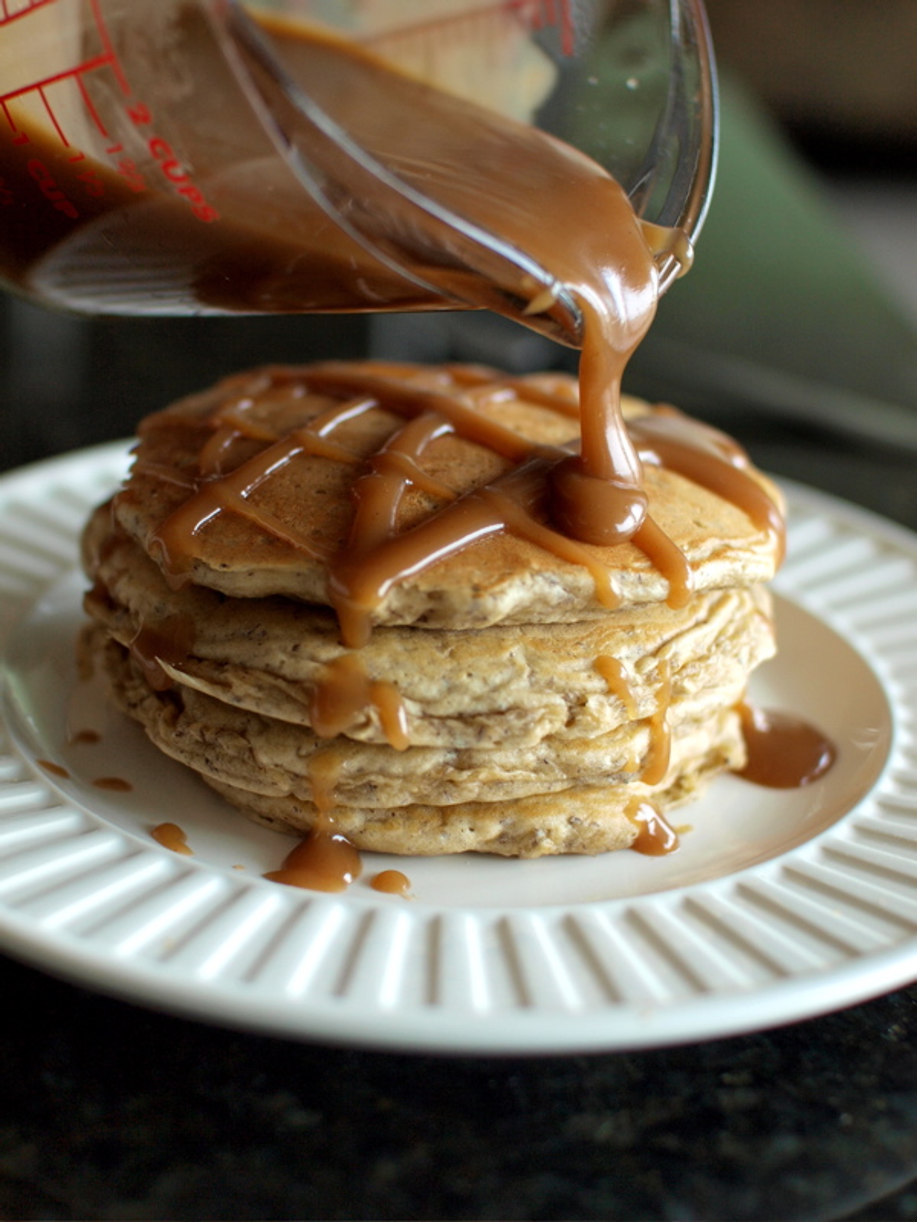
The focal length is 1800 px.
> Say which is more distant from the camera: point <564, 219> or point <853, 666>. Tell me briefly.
Point <853, 666>, I'd say.
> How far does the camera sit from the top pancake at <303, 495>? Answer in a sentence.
It's 12.2 inches away.
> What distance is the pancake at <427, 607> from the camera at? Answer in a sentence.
It's 11.4 inches away.
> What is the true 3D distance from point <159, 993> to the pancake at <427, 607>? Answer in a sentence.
The distance is about 2.9 inches.
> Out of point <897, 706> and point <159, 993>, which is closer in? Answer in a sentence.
Point <159, 993> is nearer the lens.
